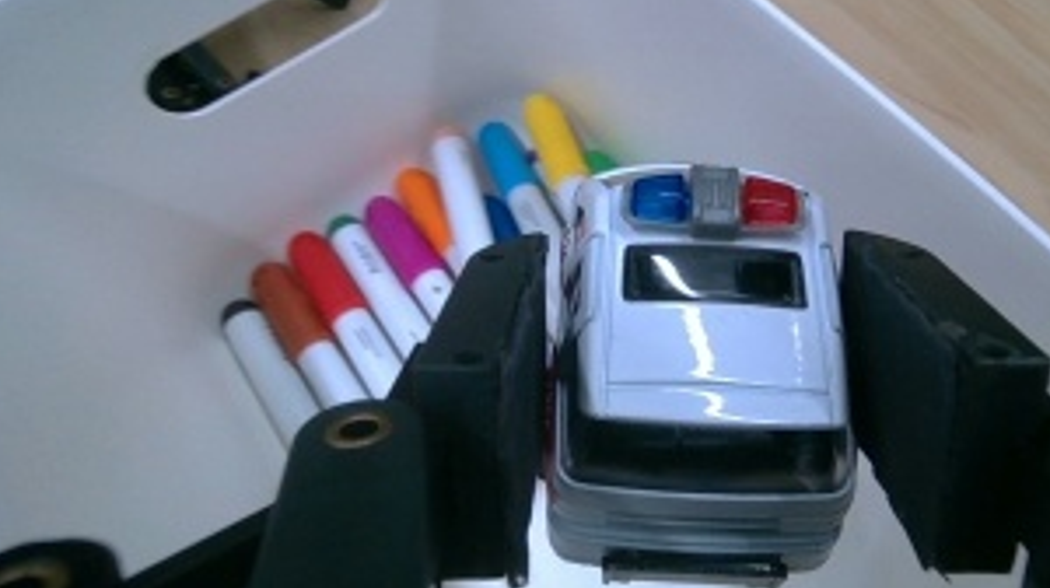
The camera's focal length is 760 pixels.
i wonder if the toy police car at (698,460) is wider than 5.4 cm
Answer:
nope
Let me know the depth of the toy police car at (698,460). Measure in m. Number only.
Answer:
0.086
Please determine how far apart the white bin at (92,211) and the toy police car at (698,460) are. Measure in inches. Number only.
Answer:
8.6
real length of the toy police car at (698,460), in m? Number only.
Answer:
0.050
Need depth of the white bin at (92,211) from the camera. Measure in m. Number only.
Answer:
0.223
